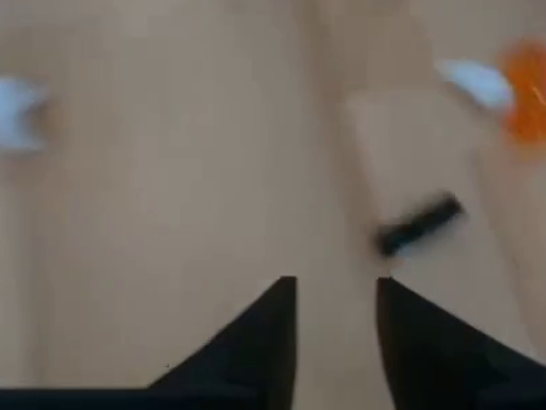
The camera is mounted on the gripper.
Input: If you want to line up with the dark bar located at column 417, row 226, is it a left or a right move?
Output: Right, as far as I can tell.
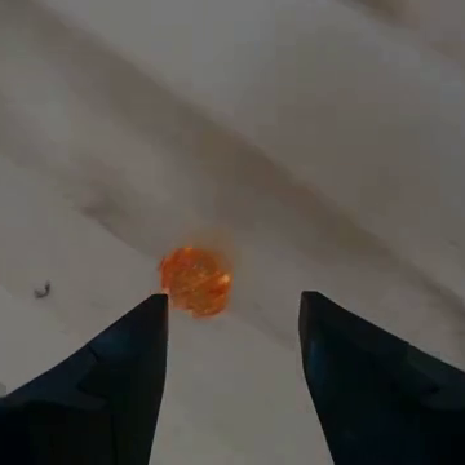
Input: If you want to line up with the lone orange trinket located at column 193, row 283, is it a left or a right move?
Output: Left, as far as I can tell.
